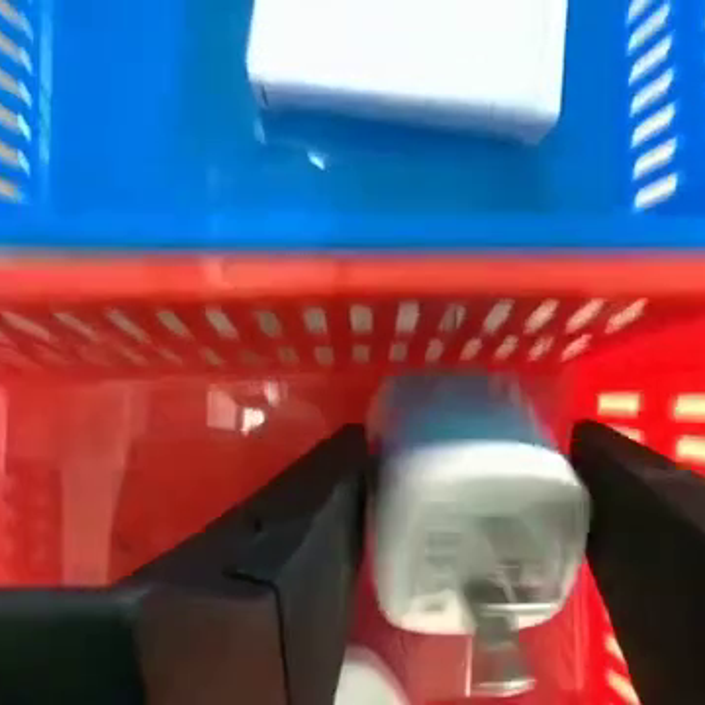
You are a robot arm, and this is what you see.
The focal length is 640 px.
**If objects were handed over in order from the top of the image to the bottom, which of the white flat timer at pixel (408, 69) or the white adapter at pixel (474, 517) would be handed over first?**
the white flat timer

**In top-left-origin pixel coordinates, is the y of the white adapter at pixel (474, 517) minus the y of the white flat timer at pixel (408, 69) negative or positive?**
positive

